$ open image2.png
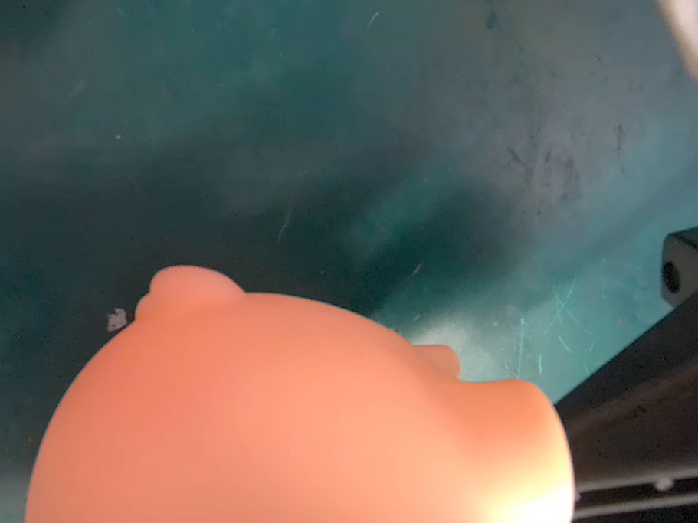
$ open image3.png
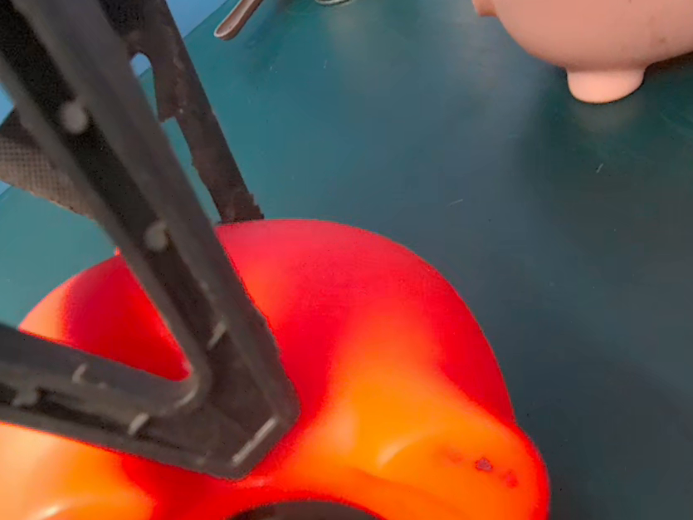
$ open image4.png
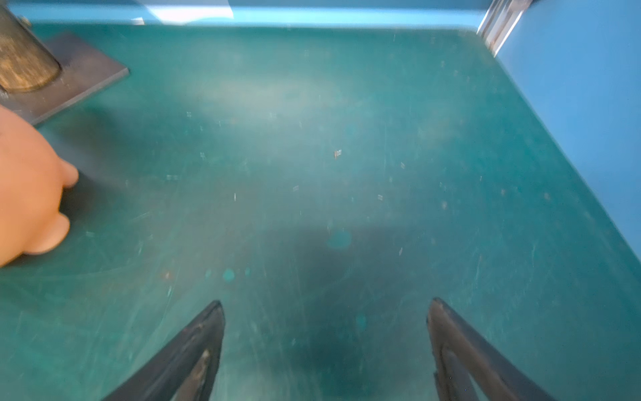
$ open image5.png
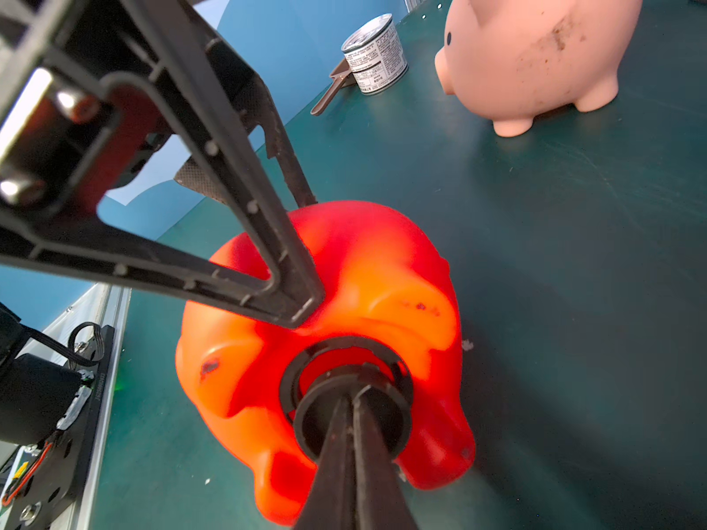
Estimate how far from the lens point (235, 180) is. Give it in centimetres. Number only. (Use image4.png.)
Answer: 20.8
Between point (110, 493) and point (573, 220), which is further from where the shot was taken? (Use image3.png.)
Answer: point (573, 220)
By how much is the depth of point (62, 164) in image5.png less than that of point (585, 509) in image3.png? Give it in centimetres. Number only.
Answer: 8.7
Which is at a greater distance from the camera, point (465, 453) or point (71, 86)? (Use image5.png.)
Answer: point (465, 453)
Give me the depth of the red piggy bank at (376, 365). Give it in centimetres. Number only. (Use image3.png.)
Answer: 8.8
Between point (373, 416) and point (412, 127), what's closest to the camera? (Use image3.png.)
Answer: point (373, 416)
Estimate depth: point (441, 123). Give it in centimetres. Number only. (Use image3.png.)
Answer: 28.6
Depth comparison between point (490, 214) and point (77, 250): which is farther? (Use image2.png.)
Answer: point (490, 214)
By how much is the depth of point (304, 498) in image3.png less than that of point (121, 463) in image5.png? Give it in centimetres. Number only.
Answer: 14.4
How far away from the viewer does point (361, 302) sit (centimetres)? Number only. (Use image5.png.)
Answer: 8.9
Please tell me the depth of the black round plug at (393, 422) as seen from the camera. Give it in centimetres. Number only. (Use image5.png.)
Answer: 9.0
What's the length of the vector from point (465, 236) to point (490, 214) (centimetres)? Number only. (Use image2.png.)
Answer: 1.2
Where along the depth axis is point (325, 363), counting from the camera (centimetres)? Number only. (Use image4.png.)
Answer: 14.3
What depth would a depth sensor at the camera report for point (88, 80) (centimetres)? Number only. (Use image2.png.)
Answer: 12.3
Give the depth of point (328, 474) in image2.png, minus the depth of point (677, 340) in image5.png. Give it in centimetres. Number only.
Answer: -4.1
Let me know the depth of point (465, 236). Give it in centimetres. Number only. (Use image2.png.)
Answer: 19.1
